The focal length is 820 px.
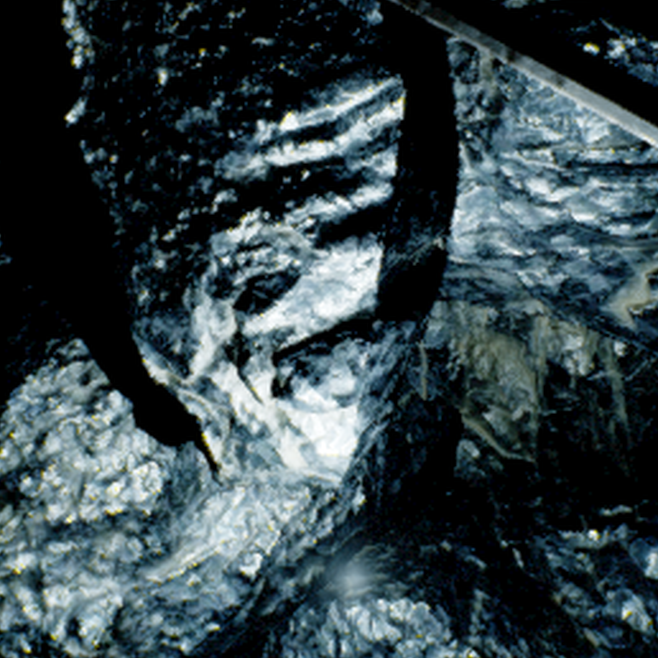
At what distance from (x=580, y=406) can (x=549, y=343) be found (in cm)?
104

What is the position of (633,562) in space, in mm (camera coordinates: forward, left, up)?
(9144, -3357, -2520)

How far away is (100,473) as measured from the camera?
790 cm

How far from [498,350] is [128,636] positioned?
15.8 ft

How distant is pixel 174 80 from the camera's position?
448cm

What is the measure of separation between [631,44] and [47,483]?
606 cm

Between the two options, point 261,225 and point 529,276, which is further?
point 529,276

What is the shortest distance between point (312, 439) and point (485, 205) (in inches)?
90.6

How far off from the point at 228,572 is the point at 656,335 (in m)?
4.84

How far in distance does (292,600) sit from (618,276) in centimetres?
490

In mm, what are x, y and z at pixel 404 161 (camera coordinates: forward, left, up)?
(5121, -484, 1081)

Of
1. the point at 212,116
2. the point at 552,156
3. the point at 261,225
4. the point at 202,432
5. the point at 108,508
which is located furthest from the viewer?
the point at 108,508

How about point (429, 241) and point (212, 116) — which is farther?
point (429, 241)

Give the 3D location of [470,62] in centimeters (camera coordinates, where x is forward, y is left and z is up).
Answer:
(538, -96, 182)

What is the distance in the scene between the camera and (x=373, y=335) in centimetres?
590

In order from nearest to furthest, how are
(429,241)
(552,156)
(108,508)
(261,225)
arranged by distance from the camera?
(261,225) < (552,156) < (429,241) < (108,508)

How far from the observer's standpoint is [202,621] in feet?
28.1

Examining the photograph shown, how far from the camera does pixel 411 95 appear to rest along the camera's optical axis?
5676 mm

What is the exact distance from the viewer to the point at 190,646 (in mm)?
8546

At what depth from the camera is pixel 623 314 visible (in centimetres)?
701

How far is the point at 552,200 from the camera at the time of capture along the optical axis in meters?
6.10

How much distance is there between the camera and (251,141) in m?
4.75

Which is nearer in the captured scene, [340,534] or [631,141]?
[631,141]
